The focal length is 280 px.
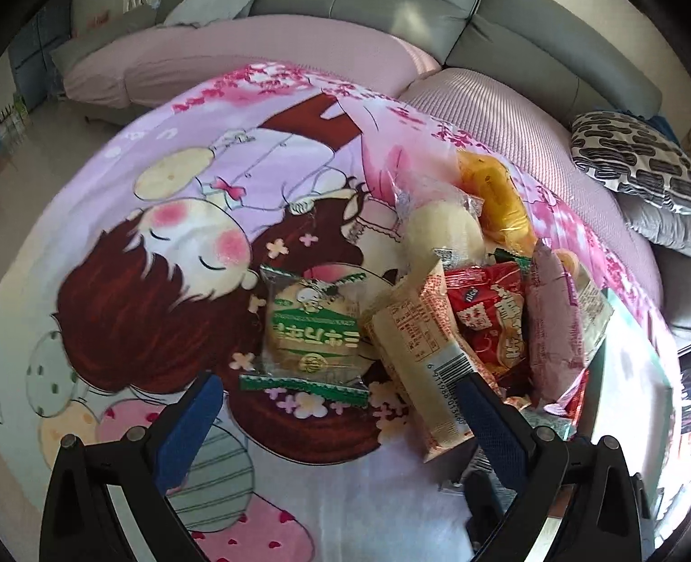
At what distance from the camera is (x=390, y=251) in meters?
0.19

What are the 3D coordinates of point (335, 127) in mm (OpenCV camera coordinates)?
(-8, -146, 236)

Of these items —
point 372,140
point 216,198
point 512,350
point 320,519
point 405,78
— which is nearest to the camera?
point 320,519

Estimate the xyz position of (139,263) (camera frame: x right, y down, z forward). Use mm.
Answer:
(-135, -14, 146)

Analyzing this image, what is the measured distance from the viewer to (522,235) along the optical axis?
200mm

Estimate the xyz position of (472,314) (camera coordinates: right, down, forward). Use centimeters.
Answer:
(7.4, 1.9, 14.8)

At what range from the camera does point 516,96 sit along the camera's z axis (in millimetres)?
513

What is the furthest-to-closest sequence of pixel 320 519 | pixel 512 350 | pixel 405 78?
1. pixel 405 78
2. pixel 512 350
3. pixel 320 519

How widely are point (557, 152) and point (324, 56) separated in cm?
46.7

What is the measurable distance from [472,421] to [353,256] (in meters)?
0.13

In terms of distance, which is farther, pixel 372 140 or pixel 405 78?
pixel 405 78

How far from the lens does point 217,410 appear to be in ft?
0.31

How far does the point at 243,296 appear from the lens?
15.9 centimetres

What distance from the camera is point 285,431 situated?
0.13 meters

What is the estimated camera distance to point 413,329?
0.12 meters

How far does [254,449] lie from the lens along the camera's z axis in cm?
11.9

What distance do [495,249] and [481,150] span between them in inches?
6.84

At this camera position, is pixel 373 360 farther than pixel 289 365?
Yes

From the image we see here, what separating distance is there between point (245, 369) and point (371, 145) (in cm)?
21.1

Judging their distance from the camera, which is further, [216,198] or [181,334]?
[216,198]

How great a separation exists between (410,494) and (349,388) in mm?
76

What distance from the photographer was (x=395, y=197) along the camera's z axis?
0.20 metres

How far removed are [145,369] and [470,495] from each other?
7.19 inches
